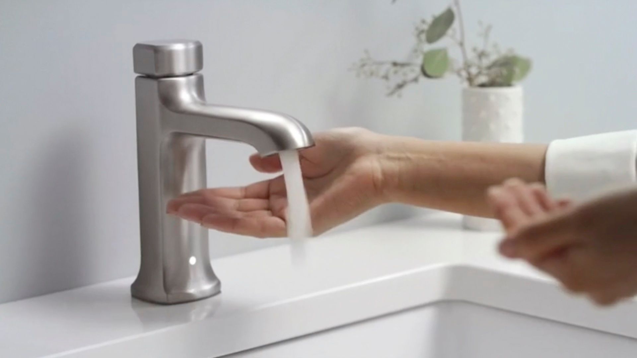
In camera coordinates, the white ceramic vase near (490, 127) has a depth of 1.33 meters.
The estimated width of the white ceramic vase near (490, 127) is 0.06 meters.
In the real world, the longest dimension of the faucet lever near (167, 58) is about 0.05 meters.
